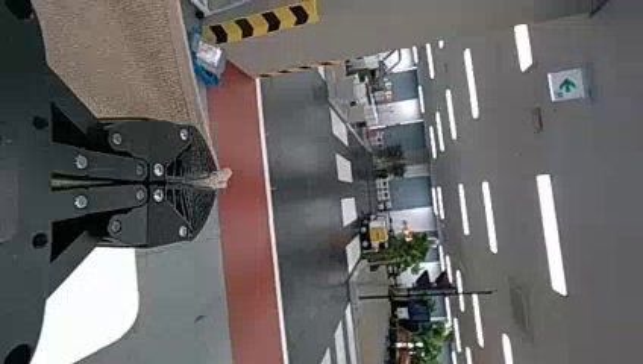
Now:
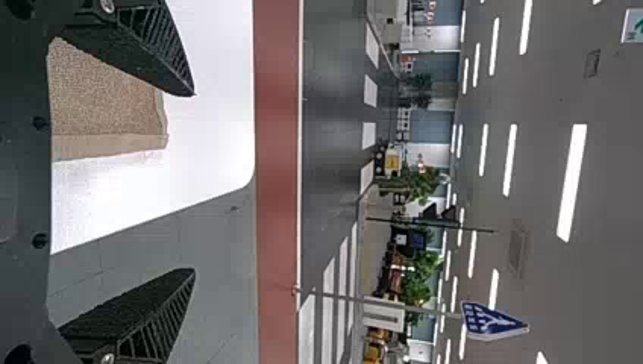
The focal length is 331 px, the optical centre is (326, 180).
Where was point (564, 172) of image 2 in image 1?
[542, 222]
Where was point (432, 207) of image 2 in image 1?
[425, 275]
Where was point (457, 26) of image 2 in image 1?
[416, 99]
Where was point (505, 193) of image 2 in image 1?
[493, 249]
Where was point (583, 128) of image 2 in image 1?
[546, 178]
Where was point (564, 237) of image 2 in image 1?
[561, 290]
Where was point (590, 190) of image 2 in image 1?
[570, 238]
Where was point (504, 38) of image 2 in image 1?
[457, 106]
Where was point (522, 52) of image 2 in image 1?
[475, 117]
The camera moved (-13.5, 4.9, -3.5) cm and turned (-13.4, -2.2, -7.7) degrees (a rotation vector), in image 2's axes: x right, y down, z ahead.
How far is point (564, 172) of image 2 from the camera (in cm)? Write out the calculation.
Same point in image 1: (542, 222)
Lens distortion: small
Corrected for the turn = (542, 222) rotated by (13.4, 2.2, 7.7) degrees = (555, 174)
Parallax in x = 555 - 564 = -9 px, too small to triangulate
Depth ≈ 371.3 cm
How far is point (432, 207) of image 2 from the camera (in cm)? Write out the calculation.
Same point in image 1: (425, 275)
Lens distortion: small
Corrected for the turn = (425, 275) rotated by (13.4, 2.2, 7.7) degrees = (426, 209)
Parallax in x = 426 - 432 = -6 px, too small to triangulate
Depth ≈ 658.7 cm
